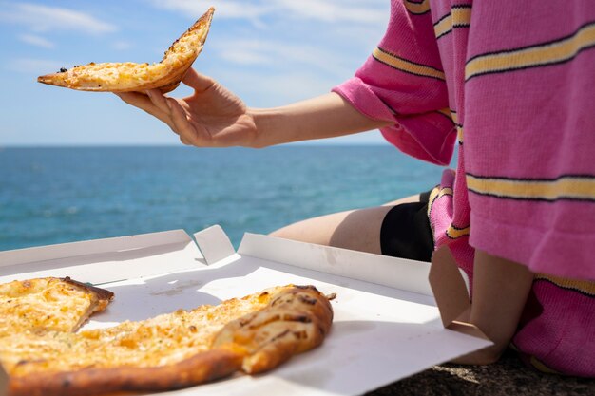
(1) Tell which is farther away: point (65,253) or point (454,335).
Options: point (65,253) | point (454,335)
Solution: point (65,253)
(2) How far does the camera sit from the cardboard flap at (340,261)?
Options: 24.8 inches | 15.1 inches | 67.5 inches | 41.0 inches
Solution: 41.0 inches
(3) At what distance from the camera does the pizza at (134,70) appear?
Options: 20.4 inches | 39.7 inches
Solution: 39.7 inches
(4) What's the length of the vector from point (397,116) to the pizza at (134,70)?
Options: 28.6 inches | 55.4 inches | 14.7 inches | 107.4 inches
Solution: 14.7 inches
